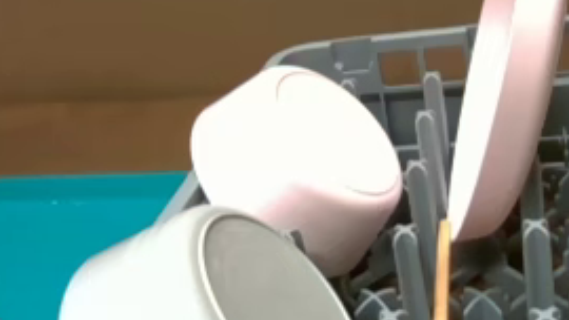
Is the spot at 489,51 farther from the camera than the plate located at 515,68? Return a boolean.
true
i need the depth for the spot at 414,34
Answer in a sentence.
The camera is separated from the spot at 414,34 by 0.452 m.
what's the real distance the plate located at 515,68 to the spot at 310,306
Answer in a sentence.
The actual distance between the plate located at 515,68 and the spot at 310,306 is close to 0.122 m.
